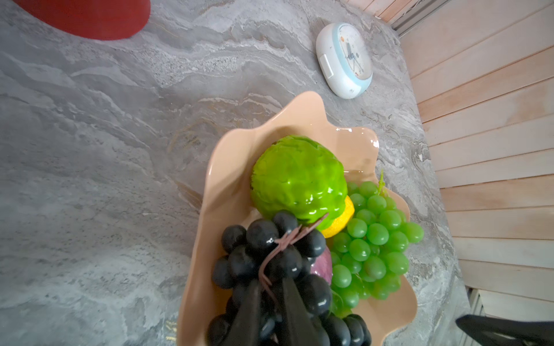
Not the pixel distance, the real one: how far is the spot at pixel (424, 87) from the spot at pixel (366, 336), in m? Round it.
Somewhere around 0.65 m.

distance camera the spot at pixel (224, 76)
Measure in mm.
About 201 mm from the camera.

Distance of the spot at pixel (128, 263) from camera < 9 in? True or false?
true

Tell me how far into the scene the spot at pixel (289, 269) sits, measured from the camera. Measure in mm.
Somewhere near 99 mm.

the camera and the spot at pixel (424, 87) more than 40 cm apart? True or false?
true

